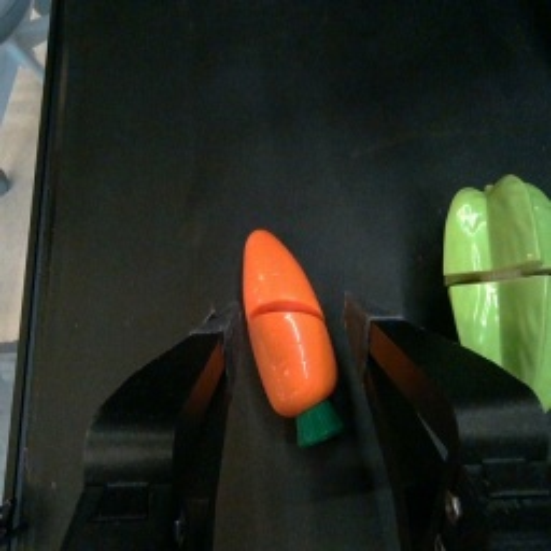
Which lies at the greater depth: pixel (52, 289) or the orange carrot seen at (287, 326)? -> pixel (52, 289)
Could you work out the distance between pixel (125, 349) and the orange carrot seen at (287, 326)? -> about 9.6 cm
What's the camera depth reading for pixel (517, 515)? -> about 6.4 cm
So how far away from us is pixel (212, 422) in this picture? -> about 11.2 cm
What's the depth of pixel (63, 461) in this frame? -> about 17.0 cm
